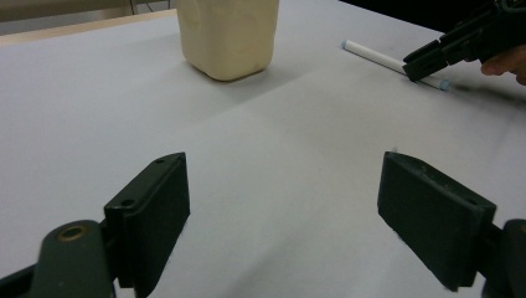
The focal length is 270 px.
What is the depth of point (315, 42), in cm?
39.7
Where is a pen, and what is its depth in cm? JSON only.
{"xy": [378, 56], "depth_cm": 35.5}
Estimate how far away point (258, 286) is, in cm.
13.9
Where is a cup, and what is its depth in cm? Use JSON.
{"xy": [227, 34], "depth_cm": 24.2}
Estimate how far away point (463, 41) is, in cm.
27.5
